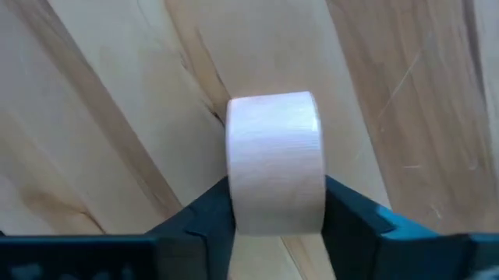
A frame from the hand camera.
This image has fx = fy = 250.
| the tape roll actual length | 2.1 inches |
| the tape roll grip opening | 1.2 inches |
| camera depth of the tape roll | 3.4 inches |
